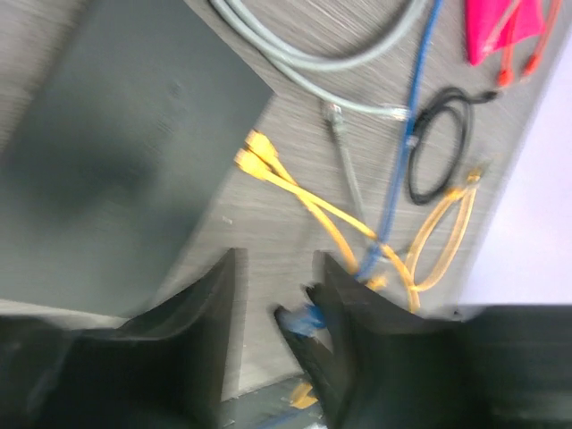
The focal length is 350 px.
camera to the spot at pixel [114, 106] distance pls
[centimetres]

15.7 centimetres

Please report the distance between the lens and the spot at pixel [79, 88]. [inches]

5.7 inches

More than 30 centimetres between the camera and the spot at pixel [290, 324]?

no

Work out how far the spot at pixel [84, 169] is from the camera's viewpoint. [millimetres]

157 millimetres

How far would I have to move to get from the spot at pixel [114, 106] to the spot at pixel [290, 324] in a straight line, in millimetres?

125 millimetres

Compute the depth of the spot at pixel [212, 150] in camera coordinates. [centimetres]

19.7 centimetres

